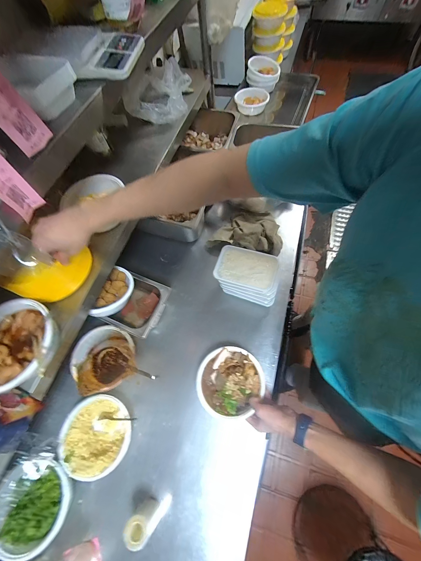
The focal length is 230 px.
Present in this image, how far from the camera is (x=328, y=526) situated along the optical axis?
3.567 feet

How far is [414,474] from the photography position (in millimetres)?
369

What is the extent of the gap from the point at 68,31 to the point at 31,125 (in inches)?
12.20

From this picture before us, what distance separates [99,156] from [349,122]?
72.6cm

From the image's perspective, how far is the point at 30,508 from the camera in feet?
1.90

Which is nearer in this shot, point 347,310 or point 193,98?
point 347,310

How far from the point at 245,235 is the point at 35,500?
34.69 inches

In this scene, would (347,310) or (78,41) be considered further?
(78,41)

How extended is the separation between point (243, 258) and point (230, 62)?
1017 millimetres

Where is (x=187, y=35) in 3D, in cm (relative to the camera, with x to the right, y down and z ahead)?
(-9.9, -110.9, 100.2)

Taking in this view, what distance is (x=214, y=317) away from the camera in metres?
0.75

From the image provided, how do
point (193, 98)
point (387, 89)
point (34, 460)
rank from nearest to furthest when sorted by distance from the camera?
point (387, 89), point (34, 460), point (193, 98)

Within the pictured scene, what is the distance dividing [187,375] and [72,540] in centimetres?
41.3

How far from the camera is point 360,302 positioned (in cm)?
33.2

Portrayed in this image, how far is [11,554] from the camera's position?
53.2 cm

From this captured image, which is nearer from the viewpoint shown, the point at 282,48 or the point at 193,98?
the point at 193,98

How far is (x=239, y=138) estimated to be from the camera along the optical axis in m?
0.85

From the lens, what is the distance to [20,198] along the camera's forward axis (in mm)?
360

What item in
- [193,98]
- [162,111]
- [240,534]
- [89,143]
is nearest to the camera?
[240,534]

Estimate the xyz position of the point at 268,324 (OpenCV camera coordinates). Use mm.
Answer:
(180, 133, 708)

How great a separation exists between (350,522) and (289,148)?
5.260ft

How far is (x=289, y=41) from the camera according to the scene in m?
1.12

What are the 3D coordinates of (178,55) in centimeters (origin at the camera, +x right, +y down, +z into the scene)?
(-14.8, -108.4, 107.1)
